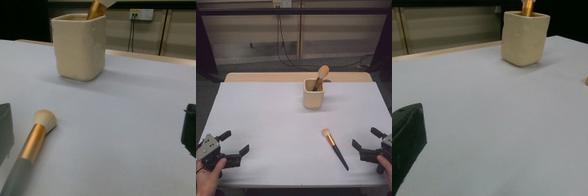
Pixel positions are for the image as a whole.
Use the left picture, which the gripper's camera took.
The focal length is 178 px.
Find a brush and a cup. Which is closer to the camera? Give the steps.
Brush: pixel (34, 141), depth ≈ 18.8 cm
Cup: pixel (80, 46), depth ≈ 29.6 cm
Compare the depths: 18.8 < 29.6
Closer: brush
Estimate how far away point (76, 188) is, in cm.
16.0
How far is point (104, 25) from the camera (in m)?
0.321
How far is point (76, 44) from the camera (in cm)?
29.7
